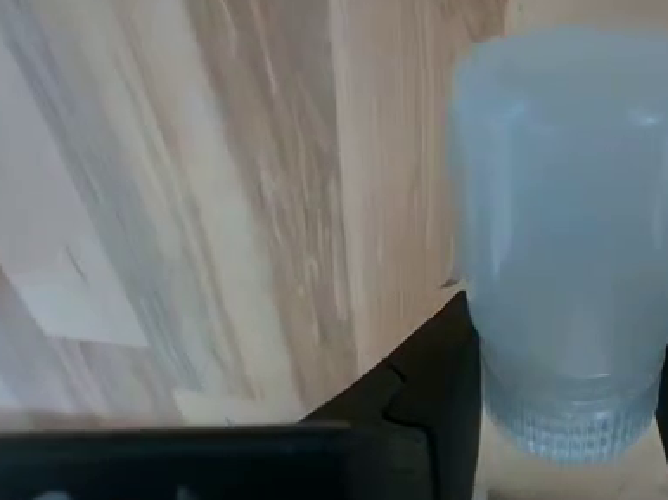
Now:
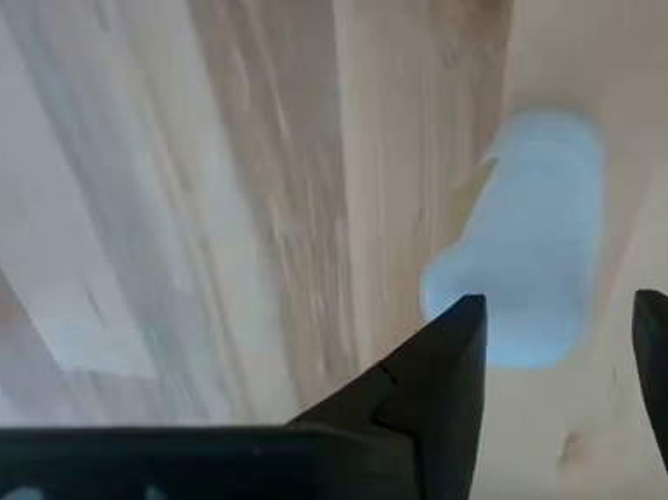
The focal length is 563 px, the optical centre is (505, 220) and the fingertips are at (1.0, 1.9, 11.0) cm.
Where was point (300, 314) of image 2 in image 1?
[293, 278]
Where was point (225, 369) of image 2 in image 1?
[218, 336]
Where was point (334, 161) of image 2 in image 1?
[327, 120]
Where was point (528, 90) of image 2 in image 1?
[529, 43]
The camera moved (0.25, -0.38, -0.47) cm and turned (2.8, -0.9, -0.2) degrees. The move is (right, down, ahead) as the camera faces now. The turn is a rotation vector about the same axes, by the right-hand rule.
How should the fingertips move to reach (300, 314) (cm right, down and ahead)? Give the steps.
Same point in image 1: (293, 278)
Lens distortion: small
Corrected for the turn = (293, 278) rotated by (-2.8, 0.9, 0.2) degrees = (302, 305)
Disparity in y = 305 - 314 = -9 px, too small to triangulate
Depth by eye ≈ 20.9 cm
Right of the camera = (x - centre x) * depth / focal length = (300 - 505) * 20.9 / 563 = -7.6 cm
Down from the camera = (y - centre y) * depth / focal length = (314 - 220) * 20.9 / 563 = 3.5 cm
Offset = (right, down, depth) - fingertips = (-7.6, 3.5, 20.9) - (1.0, 1.9, 11.0) = (-8.6, 1.6, 9.9) cm
Is that point where the fingertips would close? no
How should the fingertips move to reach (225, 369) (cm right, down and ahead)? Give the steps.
Same point in image 1: (218, 336)
Lens distortion: small
Corrected for the turn = (218, 336) rotated by (-2.8, 0.9, 0.2) degrees = (225, 363)
Disparity in y = 363 - 369 = -6 px, too small to triangulate
Depth by eye ≈ 23.4 cm
Right of the camera = (x - centre x) * depth / focal length = (225 - 505) * 23.4 / 563 = -11.6 cm
Down from the camera = (y - centre y) * depth / focal length = (369 - 220) * 23.4 / 563 = 6.2 cm
Offset = (right, down, depth) - fingertips = (-11.6, 6.2, 23.4) - (1.0, 1.9, 11.0) = (-12.6, 4.3, 12.4) cm
Is that point where the fingertips would close? no
